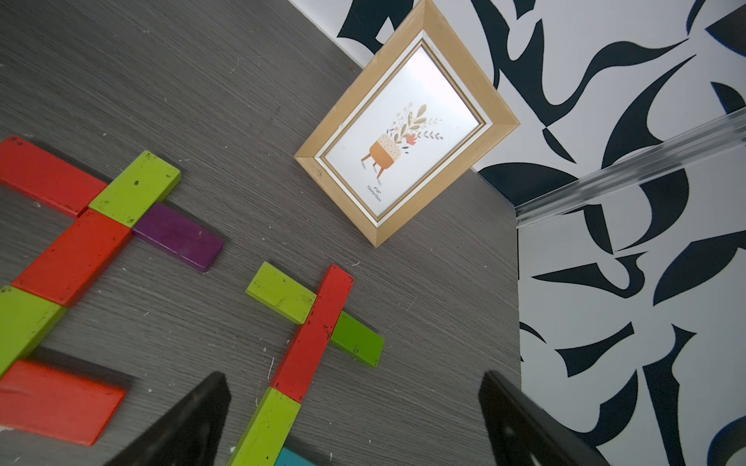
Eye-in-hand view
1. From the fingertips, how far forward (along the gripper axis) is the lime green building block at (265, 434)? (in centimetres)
About 5.3 cm.
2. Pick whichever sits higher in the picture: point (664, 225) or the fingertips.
Point (664, 225).
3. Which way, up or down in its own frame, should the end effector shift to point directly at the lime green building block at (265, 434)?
Down.
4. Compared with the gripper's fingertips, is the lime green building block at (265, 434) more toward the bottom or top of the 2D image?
Bottom.
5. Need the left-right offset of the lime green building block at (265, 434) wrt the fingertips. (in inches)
Left 2.9 in.
